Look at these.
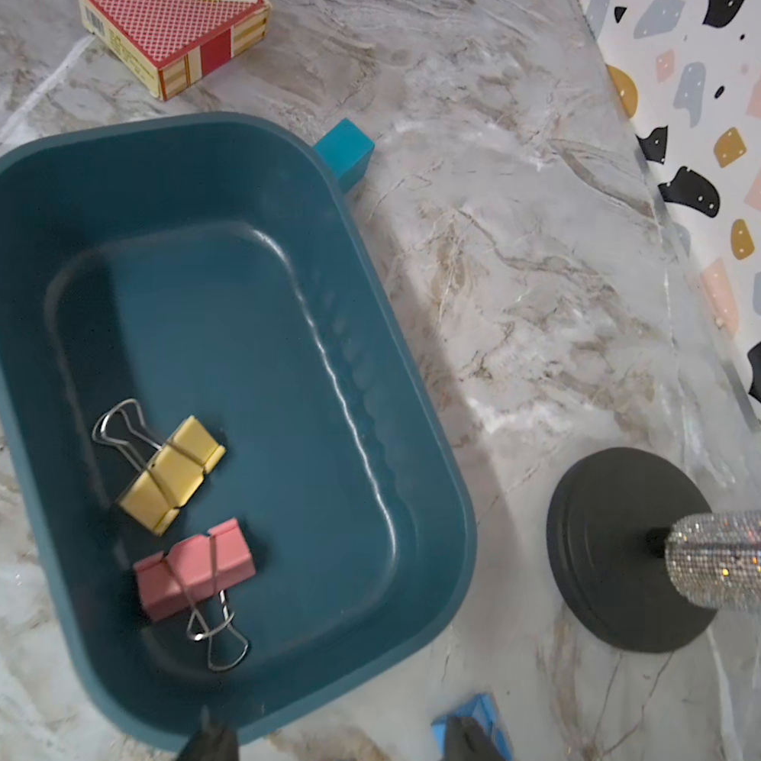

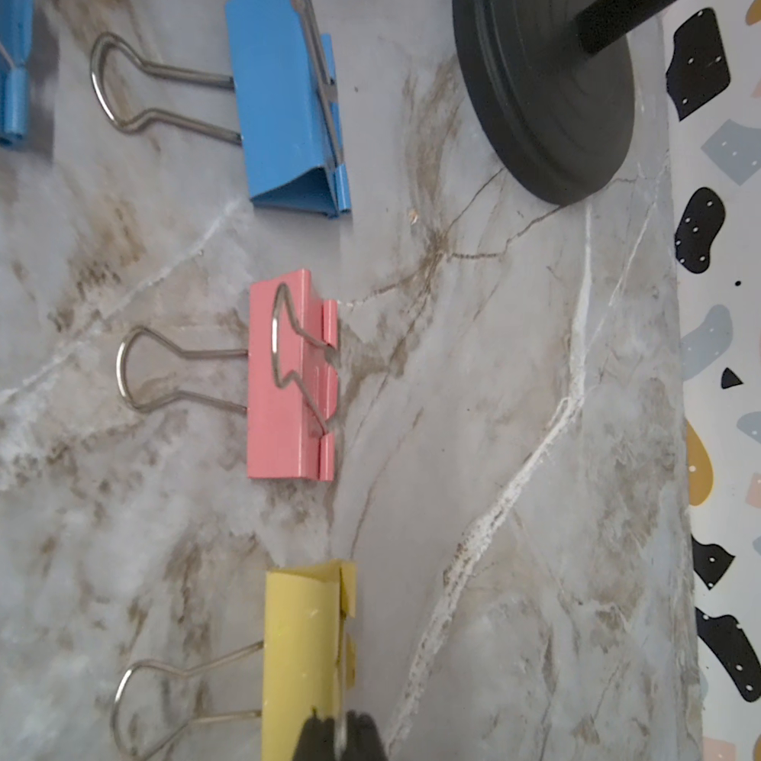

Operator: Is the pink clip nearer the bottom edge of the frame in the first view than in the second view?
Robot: Yes
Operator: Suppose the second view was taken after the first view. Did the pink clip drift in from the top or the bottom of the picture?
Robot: The bottom
